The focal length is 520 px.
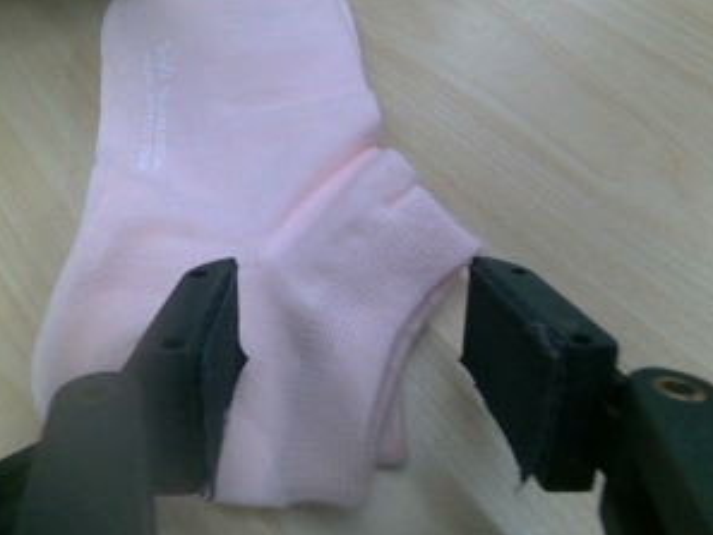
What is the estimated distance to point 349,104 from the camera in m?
0.154

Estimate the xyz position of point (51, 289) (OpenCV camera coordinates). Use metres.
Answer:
(-0.074, 0.005, 0.120)

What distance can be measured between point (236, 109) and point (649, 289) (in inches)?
4.70

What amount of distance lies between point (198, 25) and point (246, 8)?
0.059 feet

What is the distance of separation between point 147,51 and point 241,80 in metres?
0.033

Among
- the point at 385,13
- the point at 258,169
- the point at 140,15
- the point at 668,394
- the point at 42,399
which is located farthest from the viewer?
the point at 385,13

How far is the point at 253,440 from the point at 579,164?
120 mm

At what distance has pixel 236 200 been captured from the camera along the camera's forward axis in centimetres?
12.5

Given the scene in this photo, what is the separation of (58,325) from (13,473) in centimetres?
5.1

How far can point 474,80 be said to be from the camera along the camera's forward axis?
0.559ft

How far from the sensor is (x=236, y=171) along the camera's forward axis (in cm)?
13.2

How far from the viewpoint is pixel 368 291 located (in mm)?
104

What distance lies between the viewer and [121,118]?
14.7cm

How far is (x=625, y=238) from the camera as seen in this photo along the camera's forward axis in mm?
142

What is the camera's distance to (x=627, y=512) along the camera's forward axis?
0.222 ft

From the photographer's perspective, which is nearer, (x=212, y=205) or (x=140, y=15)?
(x=212, y=205)

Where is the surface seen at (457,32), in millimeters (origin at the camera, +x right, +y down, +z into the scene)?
(34, -81, 183)

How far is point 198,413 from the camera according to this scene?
0.223 feet

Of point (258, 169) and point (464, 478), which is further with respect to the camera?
point (258, 169)

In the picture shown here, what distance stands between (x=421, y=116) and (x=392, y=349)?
0.088 metres

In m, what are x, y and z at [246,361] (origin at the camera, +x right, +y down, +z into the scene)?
(-0.021, 0.017, 0.096)

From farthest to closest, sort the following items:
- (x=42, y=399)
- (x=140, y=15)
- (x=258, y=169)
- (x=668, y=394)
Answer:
(x=140, y=15), (x=258, y=169), (x=42, y=399), (x=668, y=394)

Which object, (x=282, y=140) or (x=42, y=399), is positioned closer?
(x=42, y=399)
